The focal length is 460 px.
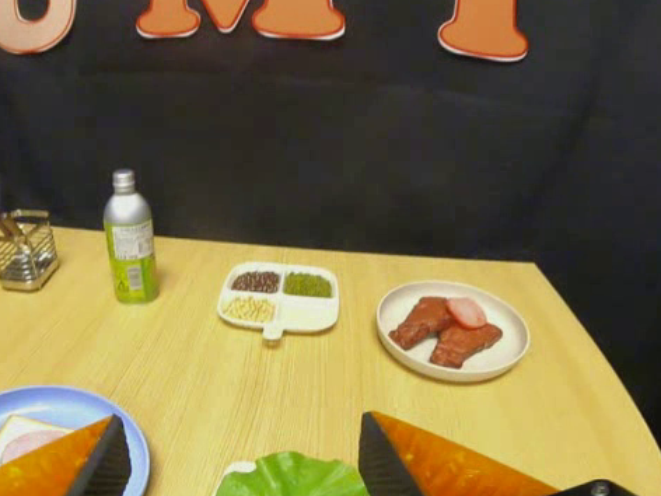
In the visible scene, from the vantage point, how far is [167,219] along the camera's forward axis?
2.895 feet

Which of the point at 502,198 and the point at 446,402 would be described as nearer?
the point at 446,402

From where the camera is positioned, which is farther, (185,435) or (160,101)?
(160,101)

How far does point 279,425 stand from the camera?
1.351 feet

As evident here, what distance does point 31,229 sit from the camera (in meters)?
0.592

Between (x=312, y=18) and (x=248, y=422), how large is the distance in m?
0.682

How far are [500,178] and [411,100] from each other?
0.755 feet

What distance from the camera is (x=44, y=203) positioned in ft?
2.969

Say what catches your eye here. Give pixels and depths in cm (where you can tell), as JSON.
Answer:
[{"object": "blue plate", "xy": [44, 412], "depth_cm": 35.2}, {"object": "divided dish", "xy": [280, 297], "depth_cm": 60.8}, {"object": "wooden table", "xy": [188, 386], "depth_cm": 44.6}, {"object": "green-labelled bottle", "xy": [129, 238], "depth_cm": 53.4}, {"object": "small wire holder", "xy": [21, 248]}, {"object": "round white plate", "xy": [451, 363], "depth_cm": 49.8}]

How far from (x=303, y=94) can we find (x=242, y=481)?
2.187 ft

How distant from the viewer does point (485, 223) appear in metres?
0.839

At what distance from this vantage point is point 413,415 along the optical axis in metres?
0.441

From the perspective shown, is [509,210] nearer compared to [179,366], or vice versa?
[179,366]

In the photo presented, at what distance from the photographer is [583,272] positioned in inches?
34.51

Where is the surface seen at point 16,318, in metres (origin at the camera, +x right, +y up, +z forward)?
(-0.410, -0.114, 0.500)

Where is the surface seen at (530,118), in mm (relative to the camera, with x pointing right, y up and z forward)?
(365, 255, 739)

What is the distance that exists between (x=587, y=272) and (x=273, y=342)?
2.338 feet

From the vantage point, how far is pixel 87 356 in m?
0.462
